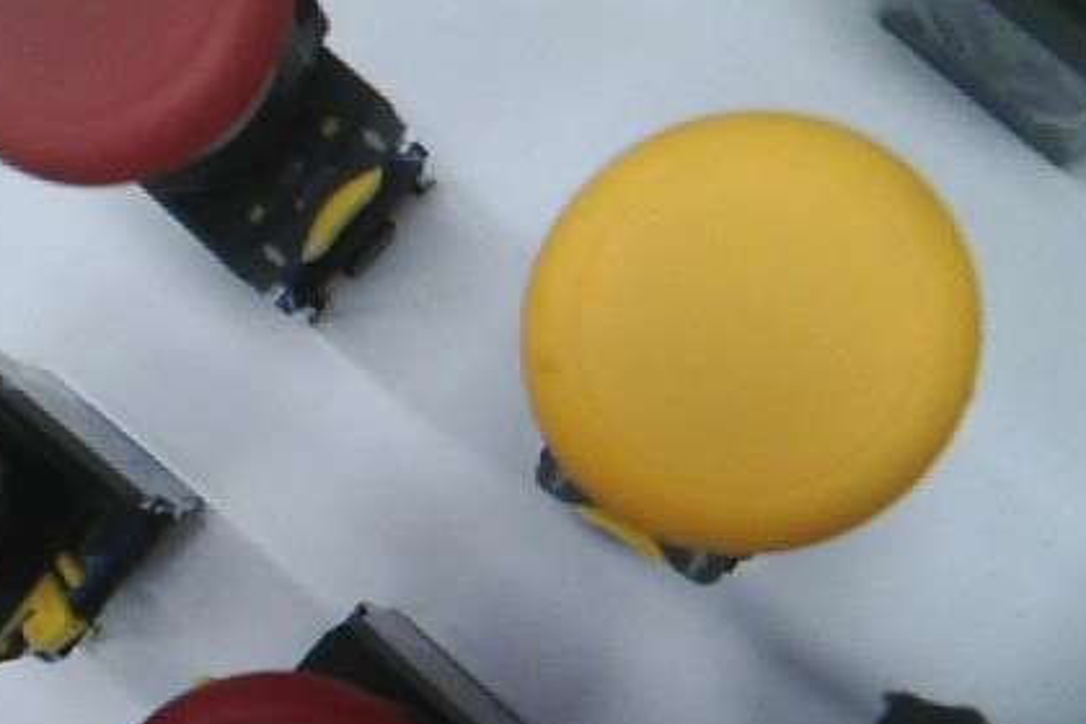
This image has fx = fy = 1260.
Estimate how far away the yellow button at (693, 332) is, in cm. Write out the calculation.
Actual size: about 3.7 cm
Endpoints: (526, 332), (978, 332)
Size in pixels = 978 - 526 = 452 px
Depth = focal length * actual size / size in pixels = 1260 * 3.7 / 452 = 10.3 cm
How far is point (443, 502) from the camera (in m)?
0.187
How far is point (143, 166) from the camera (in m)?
0.120
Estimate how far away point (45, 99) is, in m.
0.119
